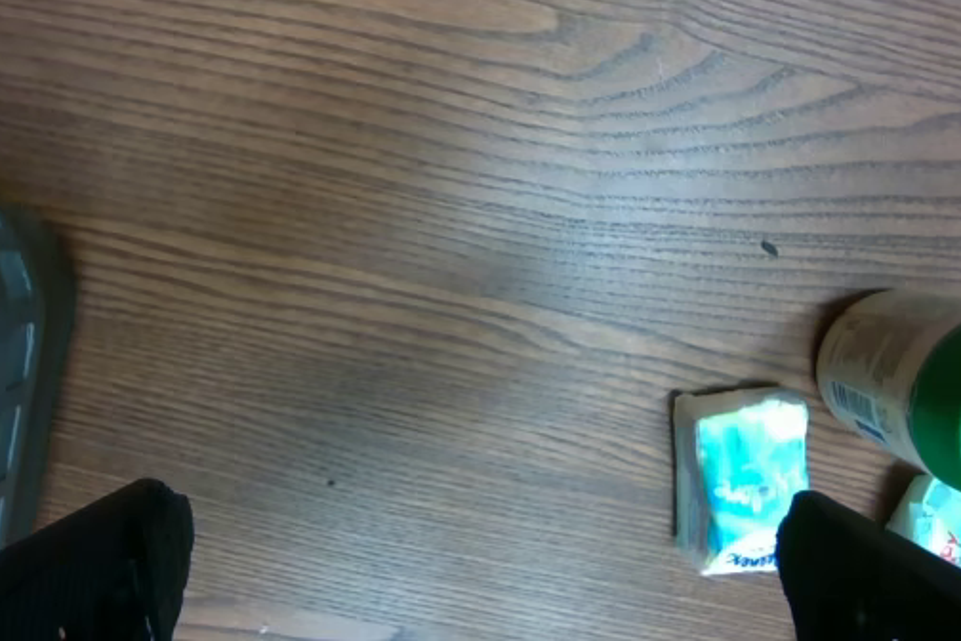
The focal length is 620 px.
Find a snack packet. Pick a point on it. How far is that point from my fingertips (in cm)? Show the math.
Where the fingertips would meet: at (474, 519), depth ≈ 9.5 cm
Snack packet: at (738, 428), depth ≈ 24.9 cm
Ahead = object depth − fingertip depth = 24.9 − 9.5 = 15.4 cm
Right of the fingertips ≈ 10.5 cm
Down from the fingertips ≈ 1.8 cm
Distance = √(ahead² + right² + down²) = √(15.4² + 10.5² + 1.8²) = 18.7 cm
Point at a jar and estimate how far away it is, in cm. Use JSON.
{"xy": [950, 374], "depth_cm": 20.0}
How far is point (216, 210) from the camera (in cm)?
26.0
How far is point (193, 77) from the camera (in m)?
0.25
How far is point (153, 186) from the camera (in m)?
0.26
